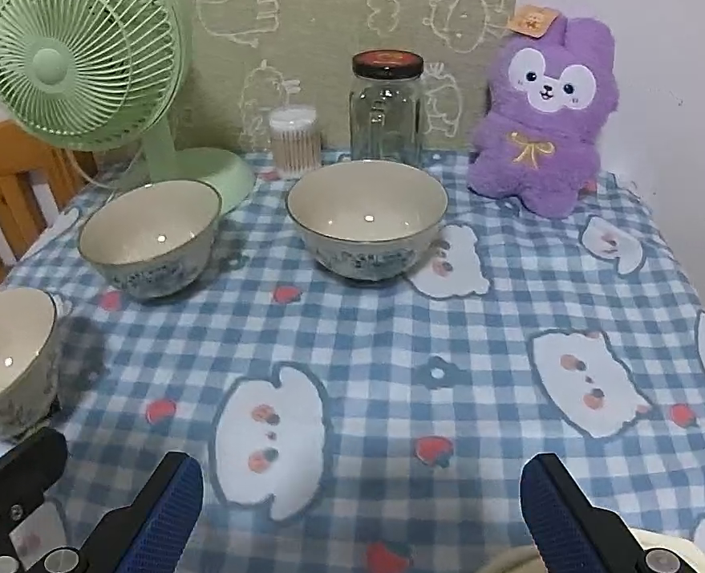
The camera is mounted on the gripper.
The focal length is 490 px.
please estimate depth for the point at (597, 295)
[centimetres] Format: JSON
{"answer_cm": 39.5}
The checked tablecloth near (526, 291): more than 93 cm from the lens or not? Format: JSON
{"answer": false}
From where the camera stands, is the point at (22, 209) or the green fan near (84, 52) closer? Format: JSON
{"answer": "green fan near (84, 52)"}
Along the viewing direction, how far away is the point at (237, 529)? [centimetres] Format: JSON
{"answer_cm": 25.3}
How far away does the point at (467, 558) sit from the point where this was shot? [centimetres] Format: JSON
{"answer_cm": 23.5}
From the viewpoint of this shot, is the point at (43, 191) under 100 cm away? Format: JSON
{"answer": true}
